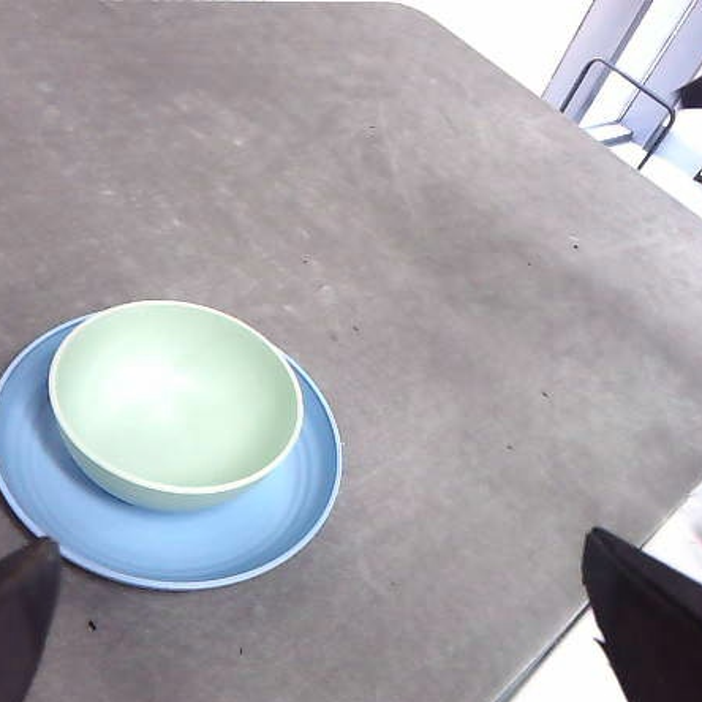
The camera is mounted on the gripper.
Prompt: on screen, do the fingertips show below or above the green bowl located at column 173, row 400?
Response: Below.

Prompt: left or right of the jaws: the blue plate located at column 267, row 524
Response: Left.

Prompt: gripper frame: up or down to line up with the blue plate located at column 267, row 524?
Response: Down.

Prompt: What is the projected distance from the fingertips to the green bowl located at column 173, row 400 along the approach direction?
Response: 0.31 m.

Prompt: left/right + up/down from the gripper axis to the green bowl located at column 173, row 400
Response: 0.10 m to the left, 0.10 m down.

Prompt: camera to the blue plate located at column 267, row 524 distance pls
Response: 0.42 m.

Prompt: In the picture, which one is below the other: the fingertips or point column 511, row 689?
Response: Point column 511, row 689.

